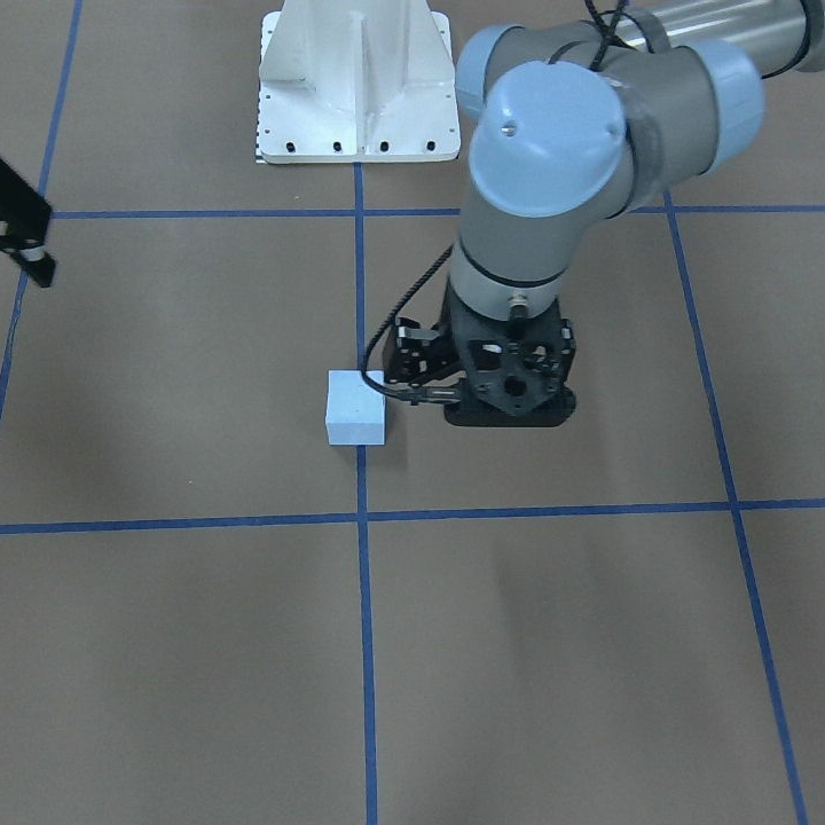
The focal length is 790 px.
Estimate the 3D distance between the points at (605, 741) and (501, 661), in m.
0.12
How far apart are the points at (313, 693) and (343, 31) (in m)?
0.73
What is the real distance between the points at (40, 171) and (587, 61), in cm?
77.6
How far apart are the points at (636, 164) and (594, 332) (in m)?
0.51
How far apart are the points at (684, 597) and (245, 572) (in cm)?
45.2
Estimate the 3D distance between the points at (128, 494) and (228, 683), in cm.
22.6
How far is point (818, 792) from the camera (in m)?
0.75
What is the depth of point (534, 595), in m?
0.81
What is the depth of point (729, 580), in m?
0.82
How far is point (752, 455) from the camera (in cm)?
88.4
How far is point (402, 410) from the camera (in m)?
0.89
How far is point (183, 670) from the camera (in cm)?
76.2
